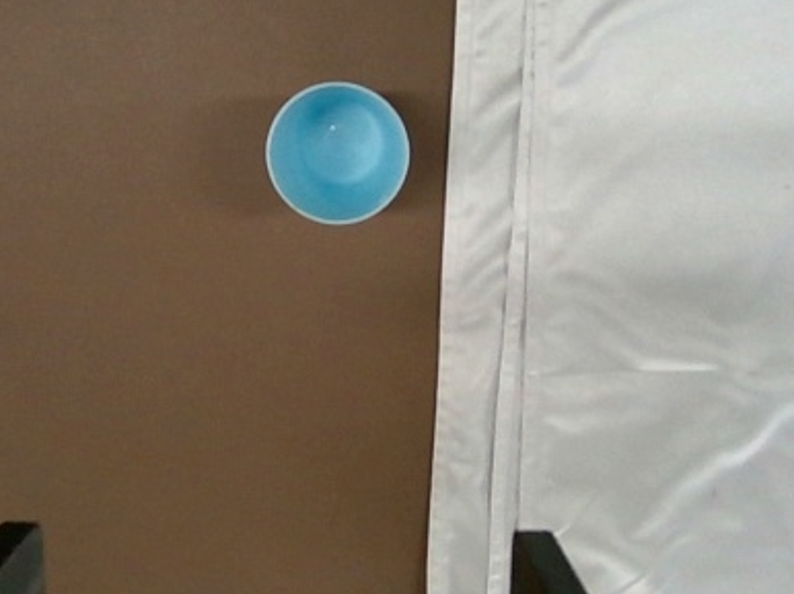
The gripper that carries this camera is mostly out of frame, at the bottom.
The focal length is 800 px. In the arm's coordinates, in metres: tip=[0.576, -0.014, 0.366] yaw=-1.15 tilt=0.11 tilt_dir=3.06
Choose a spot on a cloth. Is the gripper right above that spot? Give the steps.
Cloth: at (708, 368)
Going straight down, the gripper lands at: (345, 255)
Gap right in the picture ~ 0.240 m
Gap up in the picture ~ -0.078 m
Picture right, in the arm's axes = (cos(yaw), sin(yaw)) = (cos(-1.15), sin(-1.15)) = (0.408, -0.913)
Picture up, in the arm's axes = (-sin(yaw), cos(yaw)) = (0.913, 0.408)
Move = gap right * picture right + gap up * picture up = 0.240 * (0.408, -0.913) + (-0.078) * (0.913, 0.408) = (0.027, -0.251) m
Target = tip + move = (0.576, -0.014) + (0.027, -0.251) = (0.603, -0.265) m
Distance to move = sqrt(0.027**2 + (-0.251)**2) = 0.252 m
Lined up (within 0.02 m)? 0.252 >= 0.02, so no
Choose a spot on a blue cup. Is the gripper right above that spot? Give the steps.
Blue cup: at (338, 144)
Going straight down, the gripper lands at: (345, 255)
Gap right in the picture ~ -0.004 m
Gap up in the picture ~ 0.073 m
Picture right, in the arm's axes = (cos(yaw), sin(yaw)) = (cos(-1.15), sin(-1.15)) = (0.408, -0.913)
Picture up, in the arm's axes = (-sin(yaw), cos(yaw)) = (0.913, 0.408)
Move = gap right * picture right + gap up * picture up = -0.004 * (0.408, -0.913) + 0.073 * (0.913, 0.408) = (0.065, 0.033) m
Target = tip + move = (0.576, -0.014) + (0.065, 0.033) = (0.641, 0.019) m
Distance to move = sqrt(0.065**2 + 0.033**2) = 0.073 m
Lined up (within 0.02 m)? 0.073 >= 0.02, so no
